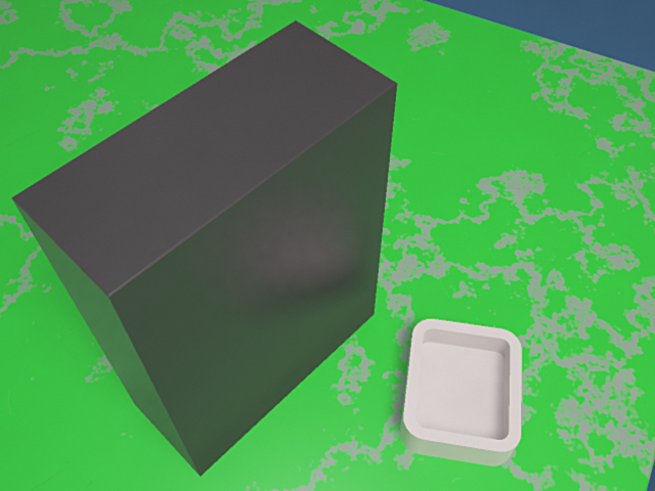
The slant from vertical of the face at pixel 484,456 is 0°.
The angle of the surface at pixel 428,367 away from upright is 90°.
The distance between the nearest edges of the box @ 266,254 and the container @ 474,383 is 4.0 cm.
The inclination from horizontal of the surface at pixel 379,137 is 90°.
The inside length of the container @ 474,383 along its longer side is 8.1 cm.
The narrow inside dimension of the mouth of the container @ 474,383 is 6.6 cm.
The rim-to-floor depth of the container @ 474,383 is 2.2 cm.
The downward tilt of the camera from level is 54°.
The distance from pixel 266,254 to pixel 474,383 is 23.7 cm.
